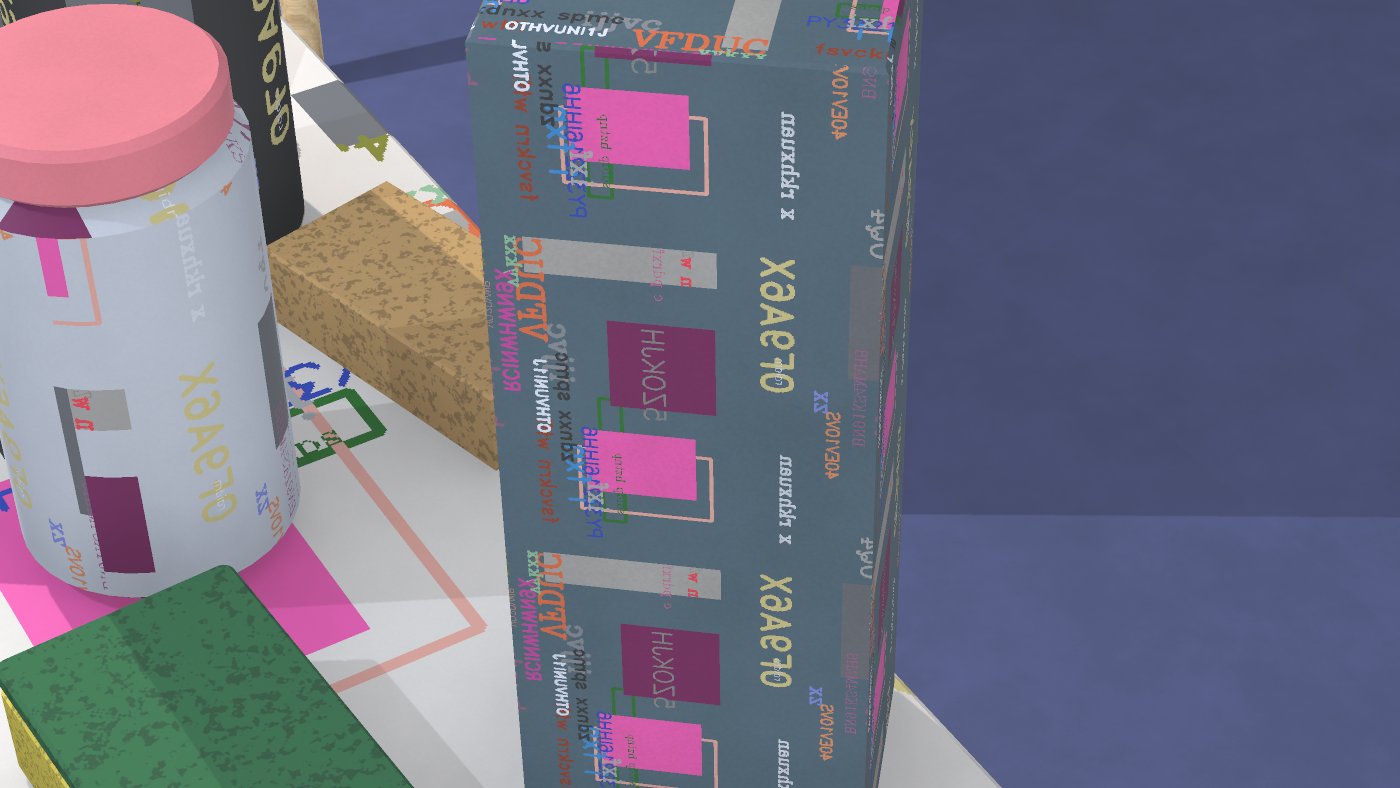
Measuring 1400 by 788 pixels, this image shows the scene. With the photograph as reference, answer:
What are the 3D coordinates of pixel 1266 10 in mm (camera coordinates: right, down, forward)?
(451, -305, 2196)

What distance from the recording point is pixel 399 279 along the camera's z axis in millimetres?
740

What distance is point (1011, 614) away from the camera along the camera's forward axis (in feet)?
5.47

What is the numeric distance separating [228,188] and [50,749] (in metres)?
0.13

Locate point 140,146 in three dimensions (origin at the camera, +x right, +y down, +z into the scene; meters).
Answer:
(-0.121, -0.054, 0.599)

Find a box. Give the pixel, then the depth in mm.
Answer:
(396, 308), 730 mm

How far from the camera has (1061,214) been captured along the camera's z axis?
6.512ft

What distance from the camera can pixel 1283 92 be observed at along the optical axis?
2.10 metres

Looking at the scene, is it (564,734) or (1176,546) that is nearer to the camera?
(564,734)

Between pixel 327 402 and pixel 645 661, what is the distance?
200mm

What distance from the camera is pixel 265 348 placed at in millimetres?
657

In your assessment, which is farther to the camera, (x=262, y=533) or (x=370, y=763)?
(x=262, y=533)

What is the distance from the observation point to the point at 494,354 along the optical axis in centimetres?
52.3

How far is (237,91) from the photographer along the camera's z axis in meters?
0.74

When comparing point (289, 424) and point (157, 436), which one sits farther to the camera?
point (289, 424)

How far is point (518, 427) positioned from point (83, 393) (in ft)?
0.48

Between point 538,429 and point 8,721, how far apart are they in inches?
6.69

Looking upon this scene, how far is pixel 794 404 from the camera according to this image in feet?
1.70
